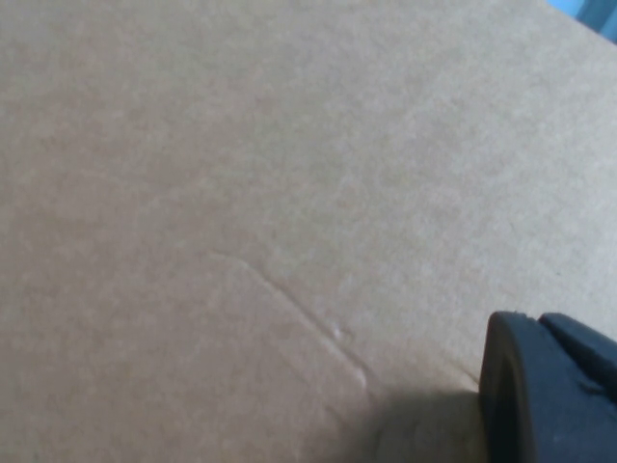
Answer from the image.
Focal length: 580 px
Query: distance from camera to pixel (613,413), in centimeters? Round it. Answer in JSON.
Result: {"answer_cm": 8}
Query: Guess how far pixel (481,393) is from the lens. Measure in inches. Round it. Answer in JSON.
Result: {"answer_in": 5}
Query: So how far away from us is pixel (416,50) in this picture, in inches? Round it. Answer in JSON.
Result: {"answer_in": 7}
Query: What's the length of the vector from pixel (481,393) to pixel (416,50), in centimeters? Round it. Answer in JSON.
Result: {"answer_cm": 10}
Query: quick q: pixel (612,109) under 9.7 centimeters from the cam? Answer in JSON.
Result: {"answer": false}
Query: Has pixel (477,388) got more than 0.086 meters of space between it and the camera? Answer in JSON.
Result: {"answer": true}
